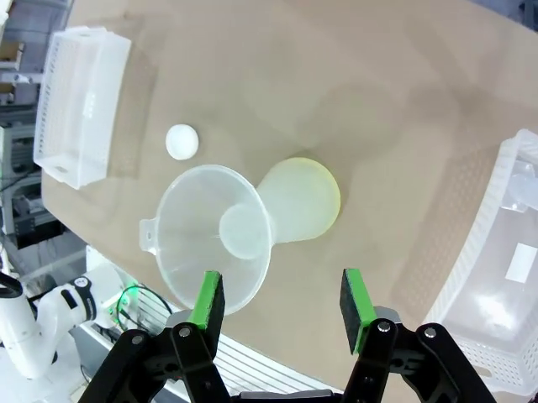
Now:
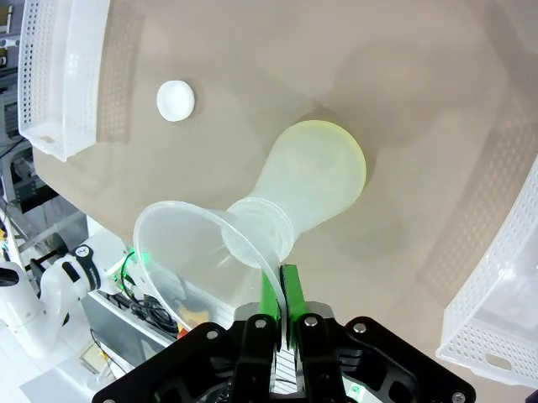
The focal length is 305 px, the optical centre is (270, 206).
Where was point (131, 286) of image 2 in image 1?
[126, 320]
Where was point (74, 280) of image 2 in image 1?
[71, 307]
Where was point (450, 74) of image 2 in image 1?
[410, 114]
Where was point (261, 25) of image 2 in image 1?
[256, 79]
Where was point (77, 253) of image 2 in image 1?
[76, 283]
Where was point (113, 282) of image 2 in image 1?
[109, 315]
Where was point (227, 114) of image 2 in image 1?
[225, 154]
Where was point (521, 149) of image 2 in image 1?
[477, 172]
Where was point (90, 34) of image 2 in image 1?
[110, 77]
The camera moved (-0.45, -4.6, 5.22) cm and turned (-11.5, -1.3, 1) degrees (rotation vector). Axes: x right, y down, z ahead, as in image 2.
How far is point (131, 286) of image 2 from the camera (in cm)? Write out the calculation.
In image 1: (126, 320)
Lens distortion: too large to triangulate
Depth: about 75.3 cm
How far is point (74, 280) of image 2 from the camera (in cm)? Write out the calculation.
In image 1: (71, 307)
Lens distortion: too large to triangulate
Depth: about 60.4 cm
